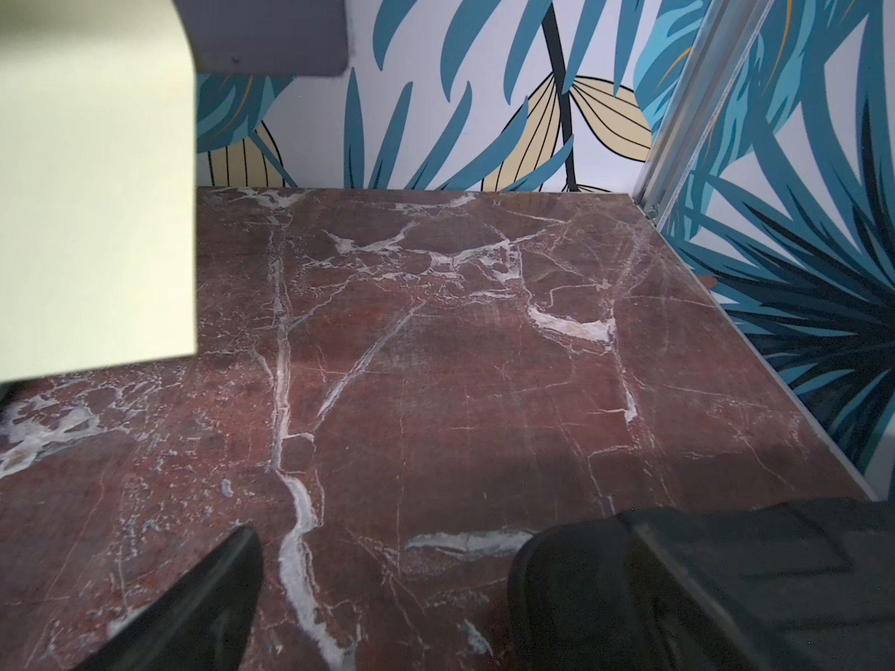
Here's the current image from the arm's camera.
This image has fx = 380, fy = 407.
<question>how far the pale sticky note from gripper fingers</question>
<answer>~98 mm.</answer>
